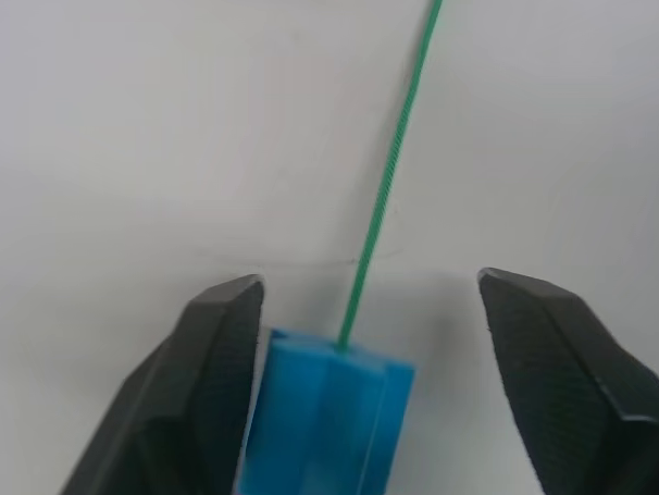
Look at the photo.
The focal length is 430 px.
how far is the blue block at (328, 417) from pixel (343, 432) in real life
roughly 0.4 cm
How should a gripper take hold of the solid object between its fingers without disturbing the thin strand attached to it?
Grip its sides, below the strand
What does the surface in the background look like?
Plain, whitish and smooth, with faint marks
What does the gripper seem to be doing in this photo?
Picking up or placing a threaded block
